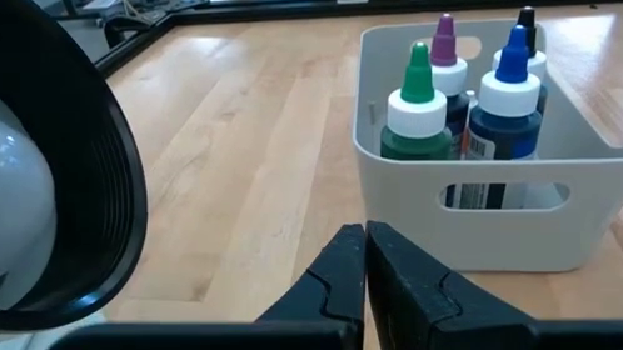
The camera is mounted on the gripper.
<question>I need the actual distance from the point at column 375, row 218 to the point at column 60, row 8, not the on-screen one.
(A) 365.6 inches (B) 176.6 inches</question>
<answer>B</answer>
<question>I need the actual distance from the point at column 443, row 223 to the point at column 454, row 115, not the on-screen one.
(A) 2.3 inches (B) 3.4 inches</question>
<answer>A</answer>
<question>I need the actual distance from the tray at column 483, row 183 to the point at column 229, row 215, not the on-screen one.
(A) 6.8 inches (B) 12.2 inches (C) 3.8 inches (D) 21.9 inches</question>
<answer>A</answer>
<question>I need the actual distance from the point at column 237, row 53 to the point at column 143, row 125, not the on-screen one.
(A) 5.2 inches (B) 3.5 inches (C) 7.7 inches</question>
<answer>C</answer>
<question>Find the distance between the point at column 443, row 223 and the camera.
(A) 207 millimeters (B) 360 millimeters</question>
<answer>A</answer>
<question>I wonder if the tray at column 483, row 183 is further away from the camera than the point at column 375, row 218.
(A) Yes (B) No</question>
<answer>B</answer>
